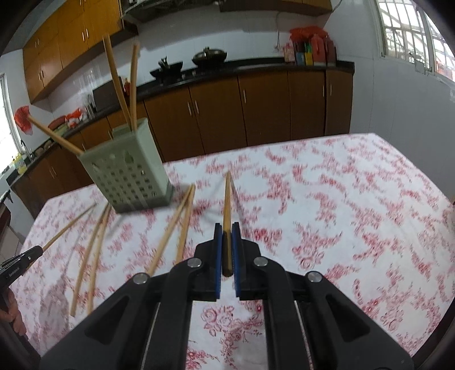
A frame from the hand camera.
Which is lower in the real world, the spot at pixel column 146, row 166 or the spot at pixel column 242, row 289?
The spot at pixel column 146, row 166
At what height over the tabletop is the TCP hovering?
8.2 cm
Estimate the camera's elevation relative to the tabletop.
19.1 cm
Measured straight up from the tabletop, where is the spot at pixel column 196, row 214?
0.0 cm
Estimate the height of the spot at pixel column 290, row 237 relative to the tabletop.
0.0 cm
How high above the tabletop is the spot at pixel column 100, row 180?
8.1 cm
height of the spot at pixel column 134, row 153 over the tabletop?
10.9 cm
